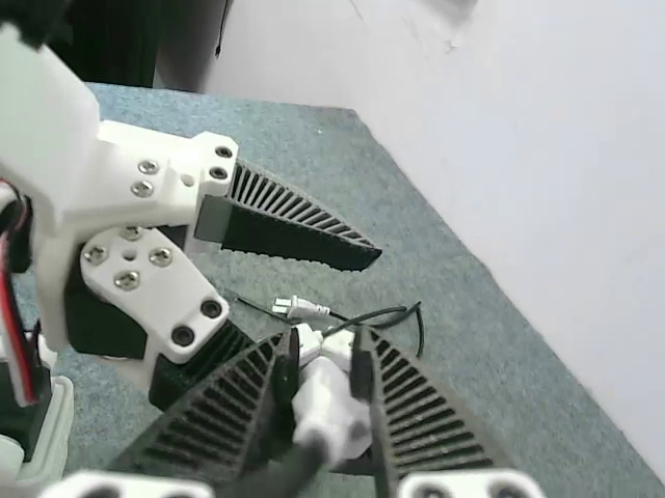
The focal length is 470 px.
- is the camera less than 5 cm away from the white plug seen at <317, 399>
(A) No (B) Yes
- A
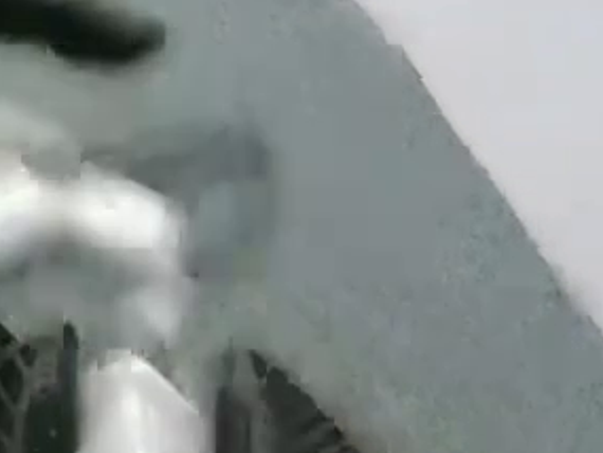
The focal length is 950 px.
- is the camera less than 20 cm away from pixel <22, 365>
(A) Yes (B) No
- A
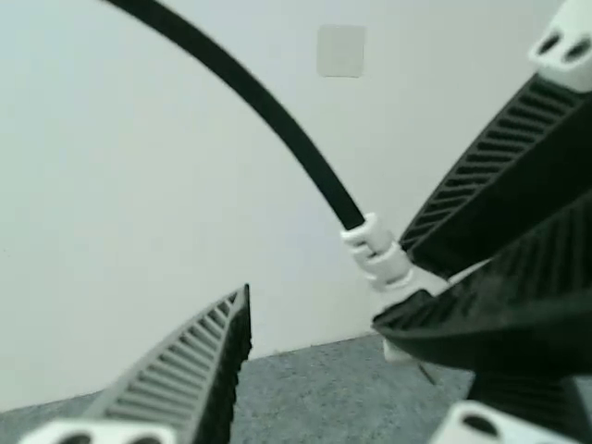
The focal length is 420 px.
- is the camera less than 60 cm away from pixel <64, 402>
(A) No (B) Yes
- B
